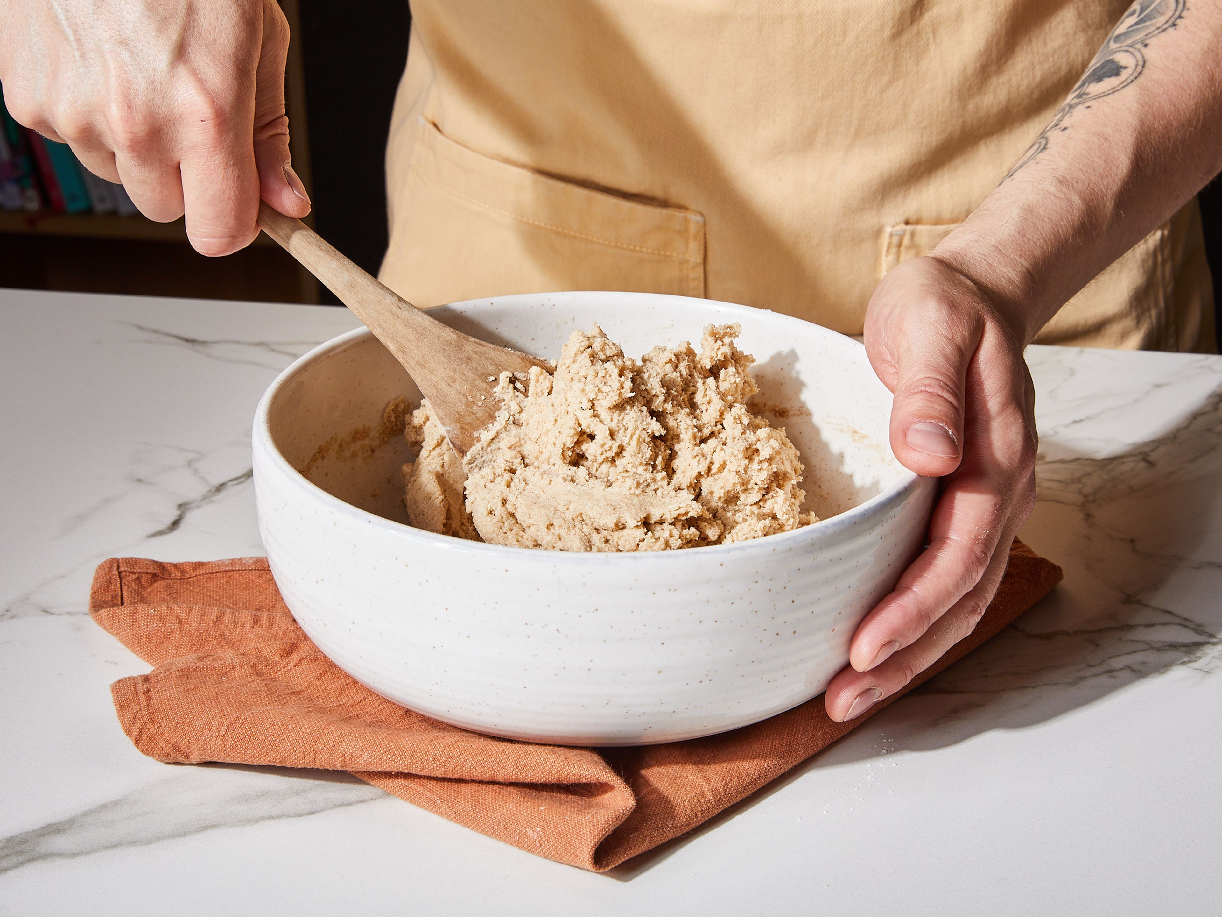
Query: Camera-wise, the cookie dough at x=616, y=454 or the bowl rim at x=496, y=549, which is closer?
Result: the bowl rim
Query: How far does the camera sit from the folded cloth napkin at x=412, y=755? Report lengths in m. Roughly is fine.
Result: 0.59 meters
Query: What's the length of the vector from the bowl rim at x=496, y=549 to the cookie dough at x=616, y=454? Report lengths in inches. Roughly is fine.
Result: 5 inches
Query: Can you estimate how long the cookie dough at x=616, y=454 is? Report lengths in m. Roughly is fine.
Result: 0.17 meters
